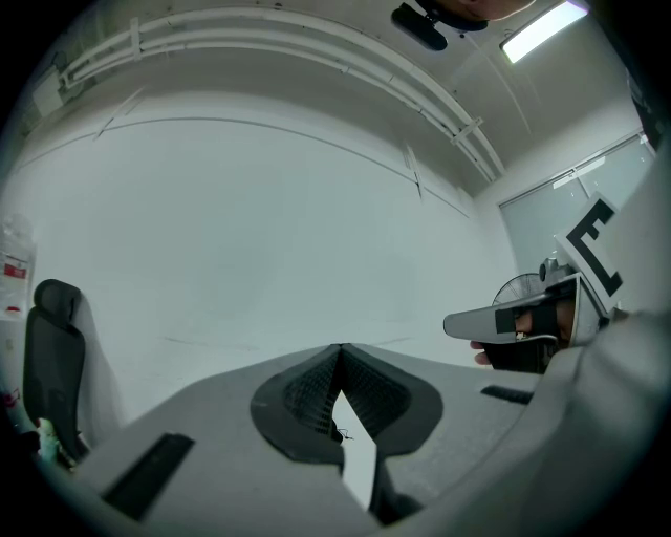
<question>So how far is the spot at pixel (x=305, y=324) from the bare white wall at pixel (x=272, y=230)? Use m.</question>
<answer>0.383 metres or so.</answer>
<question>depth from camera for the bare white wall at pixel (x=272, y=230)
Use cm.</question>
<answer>Somewhere near 58.7 centimetres.</answer>
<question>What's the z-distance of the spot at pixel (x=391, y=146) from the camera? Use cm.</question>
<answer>The depth is 113.2 centimetres.</answer>
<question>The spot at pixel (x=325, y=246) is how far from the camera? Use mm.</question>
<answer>I'd estimate 661 millimetres.</answer>
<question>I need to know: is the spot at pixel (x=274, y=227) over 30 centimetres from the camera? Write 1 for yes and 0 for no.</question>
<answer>1</answer>
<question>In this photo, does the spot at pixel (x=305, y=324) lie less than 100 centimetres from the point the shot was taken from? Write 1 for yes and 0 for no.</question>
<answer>1</answer>
